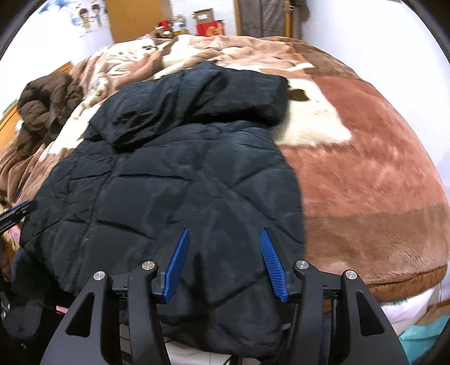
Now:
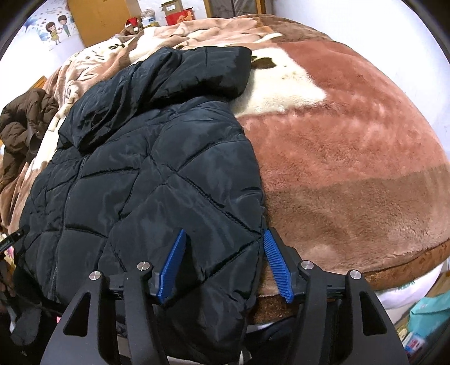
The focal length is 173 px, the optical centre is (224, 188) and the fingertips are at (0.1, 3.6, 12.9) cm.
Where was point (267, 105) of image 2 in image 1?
[301, 138]
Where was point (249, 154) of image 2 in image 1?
[296, 184]
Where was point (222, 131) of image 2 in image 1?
[271, 158]
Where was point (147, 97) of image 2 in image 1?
[192, 110]
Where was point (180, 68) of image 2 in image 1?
[227, 89]
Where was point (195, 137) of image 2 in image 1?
[247, 160]
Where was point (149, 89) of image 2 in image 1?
[195, 103]
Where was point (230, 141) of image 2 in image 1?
[278, 168]
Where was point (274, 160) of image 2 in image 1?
[309, 189]
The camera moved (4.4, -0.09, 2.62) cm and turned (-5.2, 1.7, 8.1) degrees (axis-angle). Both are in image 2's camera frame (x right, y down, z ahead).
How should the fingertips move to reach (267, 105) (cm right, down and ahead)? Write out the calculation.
Same point in image 1: (301, 138)
Lens distortion: too large to triangulate
Estimated depth ≈ 23.5 cm
Right of the camera ≈ 6.4 cm
Down from the camera ≈ -12.5 cm
Offset = (right, down, depth) − fingertips = (6.4, -12.5, 23.5) − (0.1, 3.6, 12.9) = (6.3, -16.1, 10.6) cm
Is that point where the fingertips would close? no
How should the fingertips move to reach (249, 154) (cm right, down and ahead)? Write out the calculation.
Same point in image 1: (296, 184)
Lens distortion: too large to triangulate
Estimated depth ≈ 14.1 cm
Right of the camera = (x − centre x) × depth ÷ focal length = (249 − 224) × 14.1 ÷ 173 = 2.0 cm
Down from the camera = (y − centre y) × depth ÷ focal length = (154 − 188) × 14.1 ÷ 173 = -2.8 cm
Offset = (right, down, depth) − fingertips = (2.0, -2.8, 14.1) − (0.1, 3.6, 12.9) = (1.9, -6.4, 1.2) cm
Is that point where the fingertips would close? no
